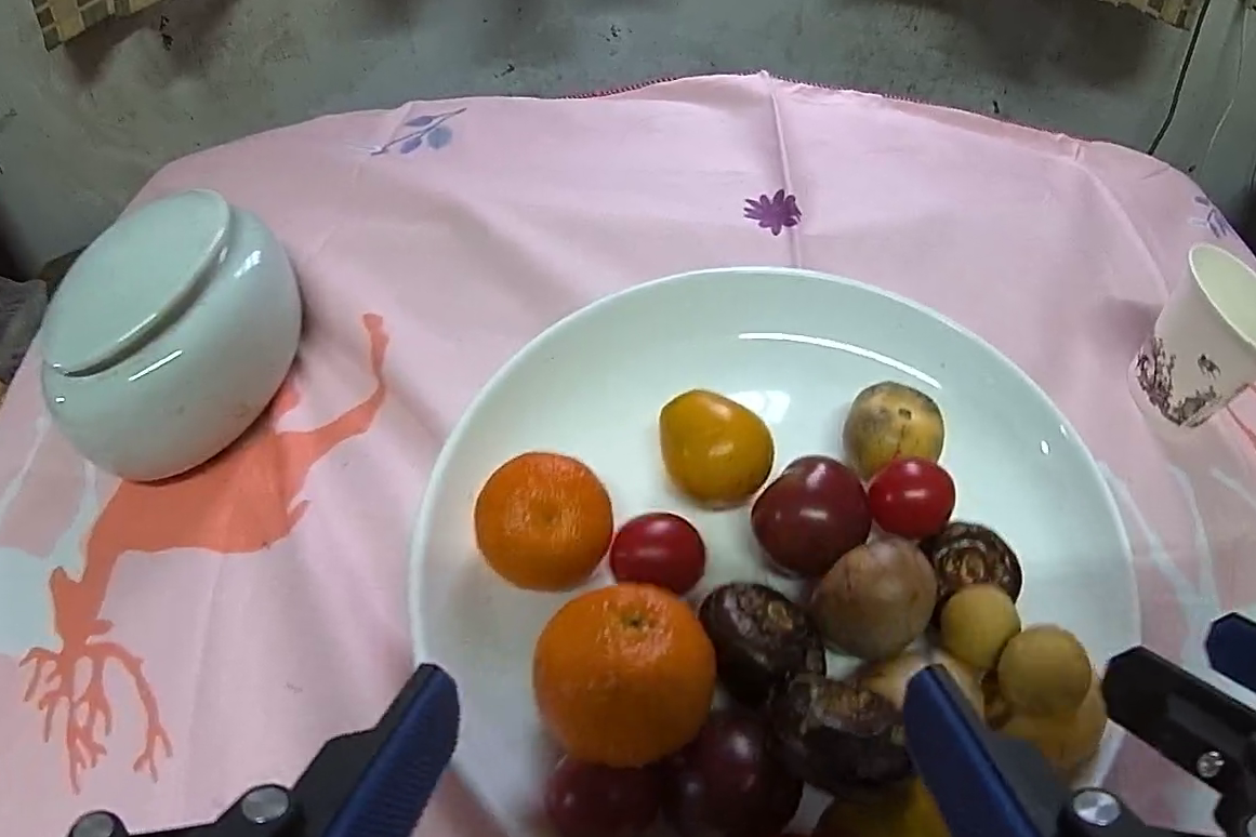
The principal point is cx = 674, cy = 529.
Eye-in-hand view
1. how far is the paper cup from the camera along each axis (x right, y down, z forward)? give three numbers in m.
(0.242, -0.073, 0.216)
